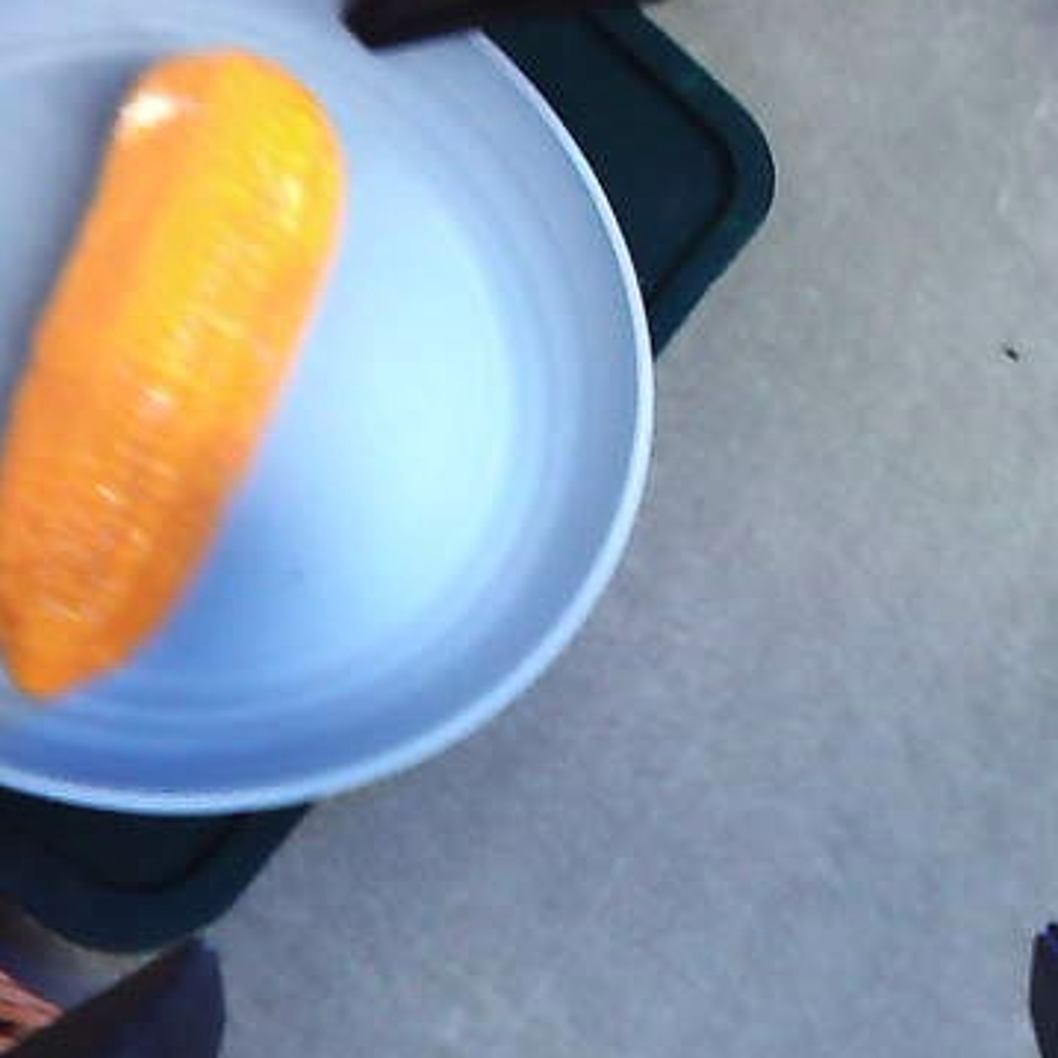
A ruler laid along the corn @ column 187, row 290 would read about 13.6 cm.
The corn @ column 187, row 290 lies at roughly 25.9 cm from the camera.
